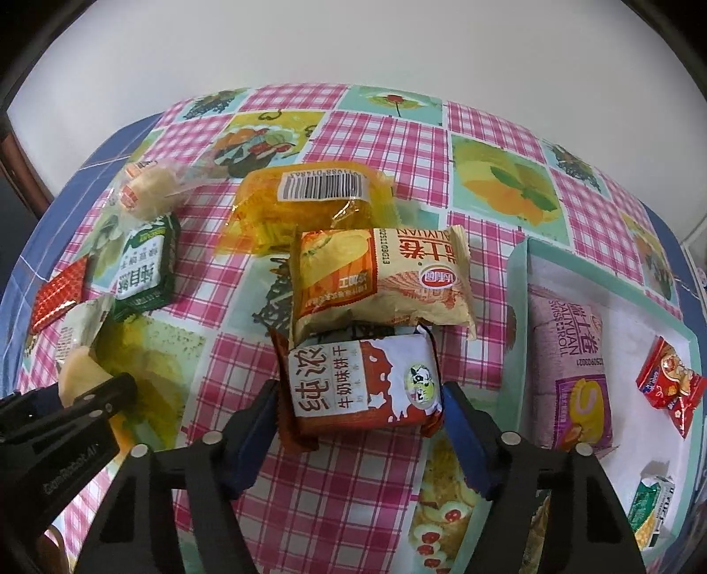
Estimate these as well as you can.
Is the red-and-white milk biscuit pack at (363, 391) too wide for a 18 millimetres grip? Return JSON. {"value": true}
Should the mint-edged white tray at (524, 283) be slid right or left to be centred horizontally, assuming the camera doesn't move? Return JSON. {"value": "left"}
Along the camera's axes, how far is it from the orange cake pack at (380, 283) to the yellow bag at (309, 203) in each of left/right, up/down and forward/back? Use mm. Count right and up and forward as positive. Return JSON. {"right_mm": -34, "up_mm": 44, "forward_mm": 18}
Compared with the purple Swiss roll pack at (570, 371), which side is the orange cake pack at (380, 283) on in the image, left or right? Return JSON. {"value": "left"}
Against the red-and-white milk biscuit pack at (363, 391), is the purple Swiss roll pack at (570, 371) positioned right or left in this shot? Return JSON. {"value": "right"}
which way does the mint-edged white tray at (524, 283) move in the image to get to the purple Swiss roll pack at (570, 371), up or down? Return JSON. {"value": "down"}
